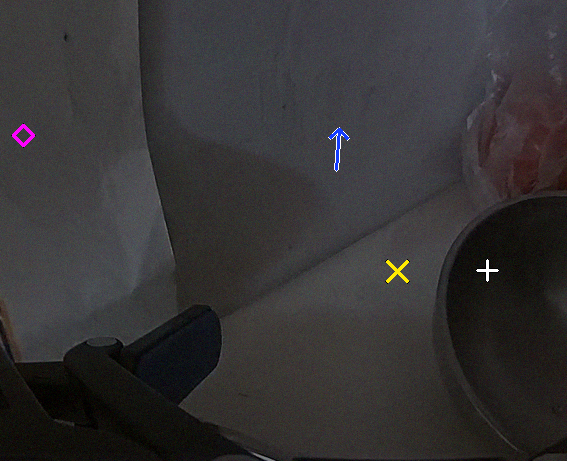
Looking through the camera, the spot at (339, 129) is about 0.206 metres away.
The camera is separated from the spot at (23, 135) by 0.130 metres.
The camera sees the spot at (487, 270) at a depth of 0.190 metres.
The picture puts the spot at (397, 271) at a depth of 0.239 metres.
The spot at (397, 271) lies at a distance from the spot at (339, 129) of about 0.071 metres.
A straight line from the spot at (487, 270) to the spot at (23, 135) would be 0.158 metres long.
